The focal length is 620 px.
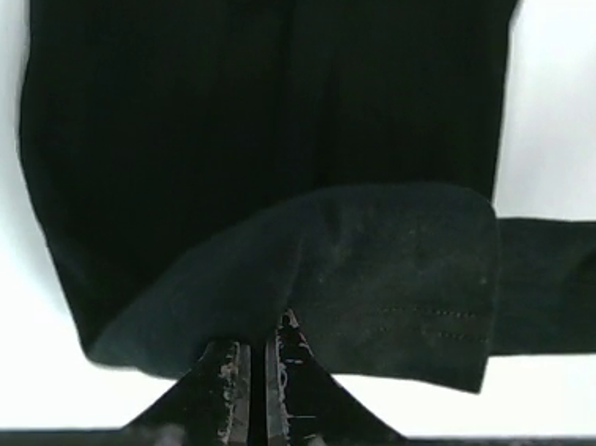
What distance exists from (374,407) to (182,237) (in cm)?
15.6

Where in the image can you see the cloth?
(357, 279)

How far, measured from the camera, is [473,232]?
0.622 feet

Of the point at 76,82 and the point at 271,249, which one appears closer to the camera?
the point at 271,249

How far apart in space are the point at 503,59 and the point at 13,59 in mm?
240

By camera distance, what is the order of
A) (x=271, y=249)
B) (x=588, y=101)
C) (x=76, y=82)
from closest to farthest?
(x=271, y=249) → (x=76, y=82) → (x=588, y=101)

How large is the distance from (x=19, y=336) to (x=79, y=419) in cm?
5.4

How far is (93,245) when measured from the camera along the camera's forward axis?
27.7 centimetres

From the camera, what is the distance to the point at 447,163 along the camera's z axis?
1.093 ft

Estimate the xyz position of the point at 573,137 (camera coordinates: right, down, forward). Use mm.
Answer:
(158, -49, 363)

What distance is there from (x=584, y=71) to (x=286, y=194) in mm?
188

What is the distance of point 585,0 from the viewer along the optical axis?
0.347 meters

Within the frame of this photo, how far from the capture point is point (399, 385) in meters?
0.360

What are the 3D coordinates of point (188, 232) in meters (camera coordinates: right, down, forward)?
(-0.053, 0.005, 0.294)

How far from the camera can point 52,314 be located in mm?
284

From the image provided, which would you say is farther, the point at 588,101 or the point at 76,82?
the point at 588,101

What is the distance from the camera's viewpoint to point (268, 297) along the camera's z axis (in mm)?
138

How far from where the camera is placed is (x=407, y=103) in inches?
12.46
